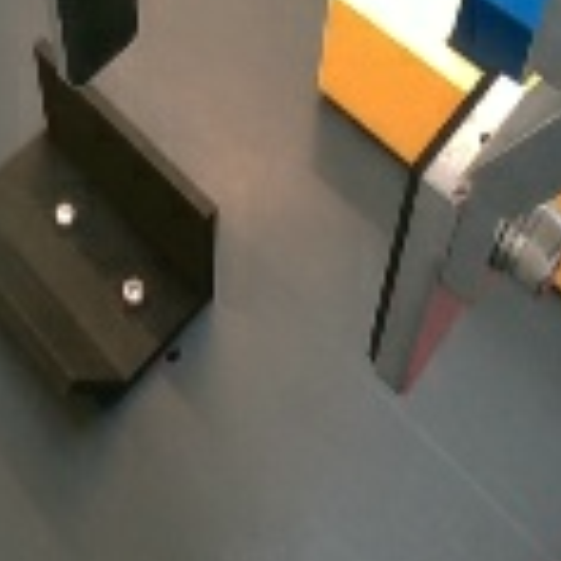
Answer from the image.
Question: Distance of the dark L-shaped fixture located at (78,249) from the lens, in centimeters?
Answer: 35 cm

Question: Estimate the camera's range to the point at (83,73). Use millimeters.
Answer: 176 mm

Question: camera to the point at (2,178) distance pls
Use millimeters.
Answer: 370 mm

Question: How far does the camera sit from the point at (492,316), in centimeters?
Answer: 37 cm

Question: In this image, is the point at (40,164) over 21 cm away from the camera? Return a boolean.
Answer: true

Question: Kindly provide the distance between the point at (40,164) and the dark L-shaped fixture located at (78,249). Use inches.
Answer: 2 in

